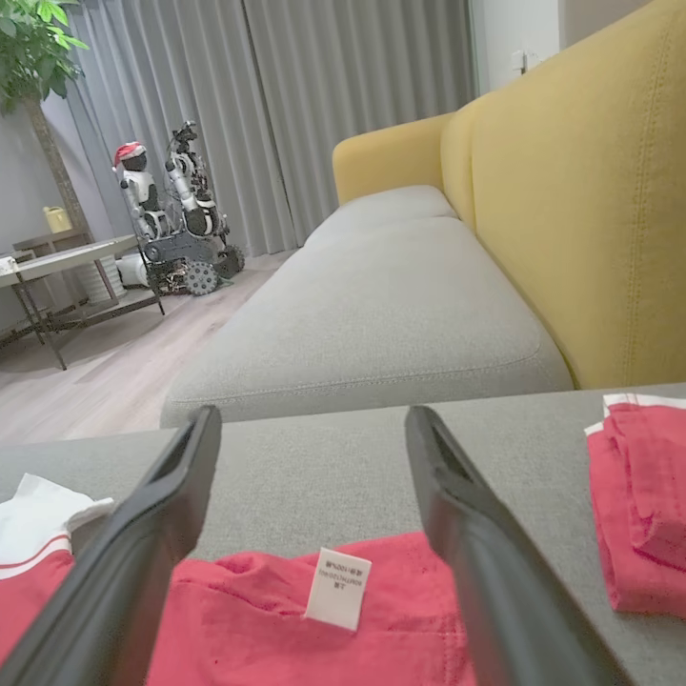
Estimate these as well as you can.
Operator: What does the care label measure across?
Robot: 0.026 m
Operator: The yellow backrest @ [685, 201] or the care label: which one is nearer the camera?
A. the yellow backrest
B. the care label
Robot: B
